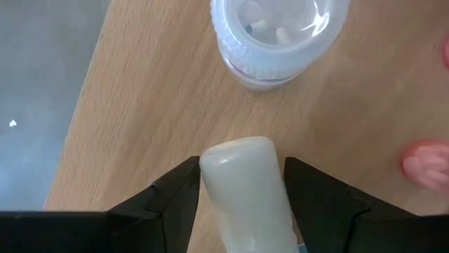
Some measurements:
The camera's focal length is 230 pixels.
From the fingertips, the distance to the white bottle located at (239, 165) comes to 1.3 cm.
